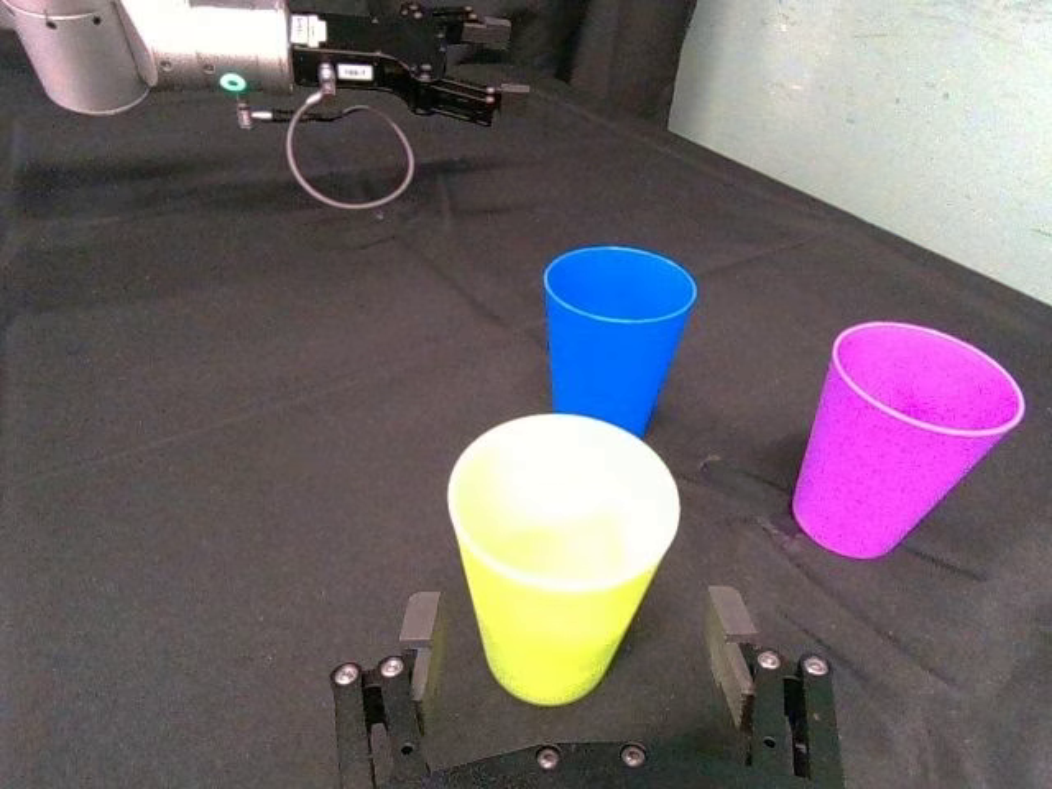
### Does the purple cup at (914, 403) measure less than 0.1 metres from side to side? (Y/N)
Y

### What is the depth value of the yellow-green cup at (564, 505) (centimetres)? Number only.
20.9

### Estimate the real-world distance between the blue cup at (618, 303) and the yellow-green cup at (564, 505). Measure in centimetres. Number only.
13.1

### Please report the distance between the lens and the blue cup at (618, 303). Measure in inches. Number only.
12.1

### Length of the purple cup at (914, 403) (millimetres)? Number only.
93

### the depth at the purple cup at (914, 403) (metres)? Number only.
0.267

